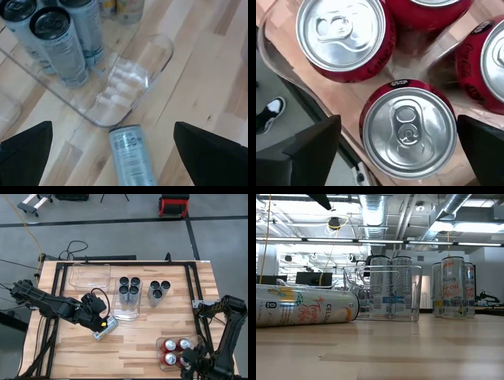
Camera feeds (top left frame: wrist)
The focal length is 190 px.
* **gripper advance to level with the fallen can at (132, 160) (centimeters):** 14
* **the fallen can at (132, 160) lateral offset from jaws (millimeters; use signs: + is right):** 44
